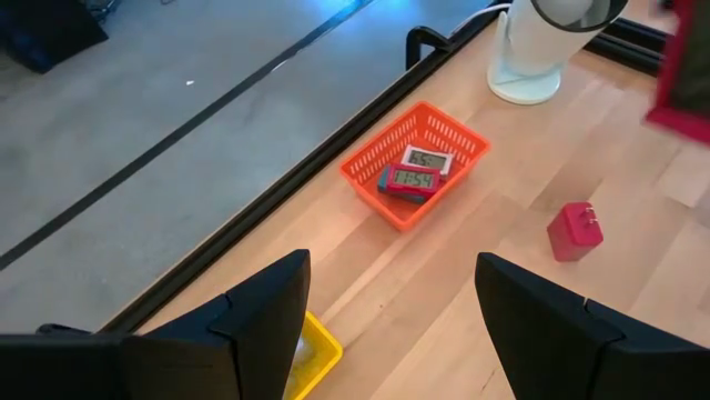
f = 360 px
> In the picture, is the red block at (572, 228) further left or further right than the yellow tray at (312, 332)?
Options: left | right
right
> Hey, the gripper's getting a bit close to the orange tray at (425, 128) — which way should it scoot sideways to back off?
Options: left | right
left
> relative to the red block at (572, 228), is the yellow tray at (312, 332) down or up in the photo
Options: down | up
down
> Is the red clock to the right of the fingers?
Options: Yes | No
Yes
> Picture-wise, does getting the red block at (572, 228) to the orange tray at (425, 128) require moving it down or up?
Options: up | down
up
> vertically in the picture, does the red clock go down or up to reach the yellow tray at (312, 332)?
Options: up | down
down
